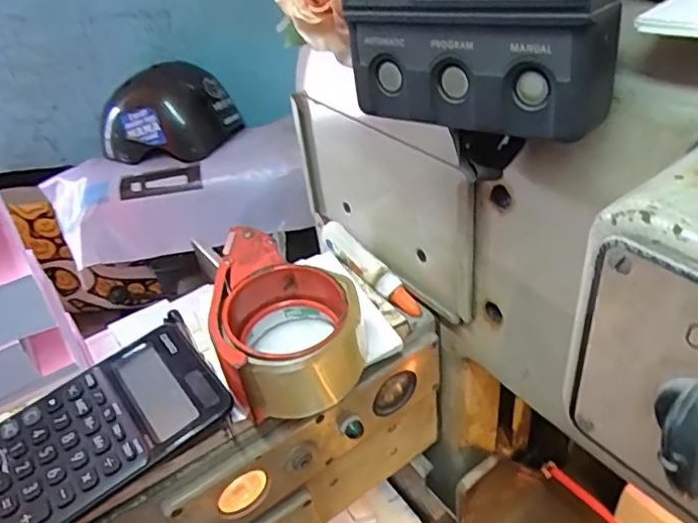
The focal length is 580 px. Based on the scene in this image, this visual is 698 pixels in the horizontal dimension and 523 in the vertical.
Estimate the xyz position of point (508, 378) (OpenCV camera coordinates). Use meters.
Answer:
(0.117, 0.086, 0.421)

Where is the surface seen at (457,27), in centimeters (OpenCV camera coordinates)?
(4.6, -10.0, 24.9)

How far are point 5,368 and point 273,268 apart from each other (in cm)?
29.1

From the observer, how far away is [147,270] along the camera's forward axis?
1.259 meters

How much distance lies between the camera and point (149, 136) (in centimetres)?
100.1

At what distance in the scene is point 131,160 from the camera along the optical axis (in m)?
1.030

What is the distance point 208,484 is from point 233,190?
0.689m

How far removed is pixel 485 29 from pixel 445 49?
0.077 feet

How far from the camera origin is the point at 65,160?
1251mm

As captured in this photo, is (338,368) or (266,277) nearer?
(338,368)

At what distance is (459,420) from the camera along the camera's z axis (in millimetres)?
539

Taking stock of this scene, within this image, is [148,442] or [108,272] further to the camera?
[108,272]

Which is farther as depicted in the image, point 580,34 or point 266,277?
point 266,277

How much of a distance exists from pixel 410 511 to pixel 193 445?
0.323 meters

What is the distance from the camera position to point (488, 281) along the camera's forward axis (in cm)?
39.6

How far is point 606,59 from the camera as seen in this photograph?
0.231m

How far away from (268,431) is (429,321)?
0.152 metres

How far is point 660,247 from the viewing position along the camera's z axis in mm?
184

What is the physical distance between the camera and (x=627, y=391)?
0.224m

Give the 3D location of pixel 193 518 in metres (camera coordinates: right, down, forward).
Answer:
(-0.103, 0.171, 0.389)

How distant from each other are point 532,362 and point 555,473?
0.318 meters

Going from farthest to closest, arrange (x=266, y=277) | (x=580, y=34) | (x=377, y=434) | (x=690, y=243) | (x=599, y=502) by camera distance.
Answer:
(x=599, y=502)
(x=377, y=434)
(x=266, y=277)
(x=580, y=34)
(x=690, y=243)

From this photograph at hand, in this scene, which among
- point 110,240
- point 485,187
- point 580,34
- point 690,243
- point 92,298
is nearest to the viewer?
point 690,243
